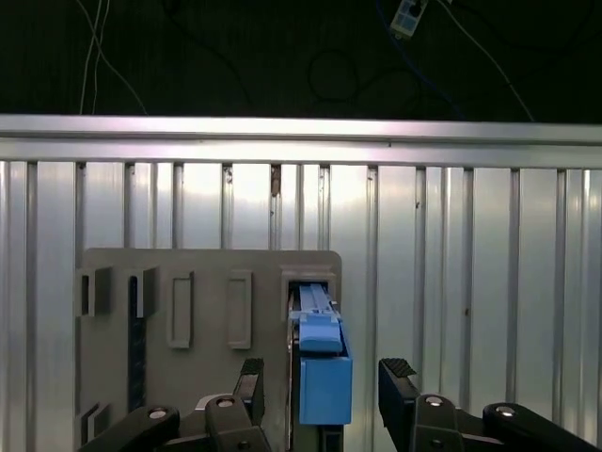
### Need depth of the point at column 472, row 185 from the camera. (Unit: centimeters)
about 30.9 cm

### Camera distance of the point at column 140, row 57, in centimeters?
about 112.6 cm

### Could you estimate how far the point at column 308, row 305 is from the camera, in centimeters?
about 20.0 cm

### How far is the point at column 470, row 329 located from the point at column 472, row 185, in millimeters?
about 120 mm

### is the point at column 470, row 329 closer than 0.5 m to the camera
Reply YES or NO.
YES

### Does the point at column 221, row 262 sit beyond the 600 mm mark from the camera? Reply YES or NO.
NO

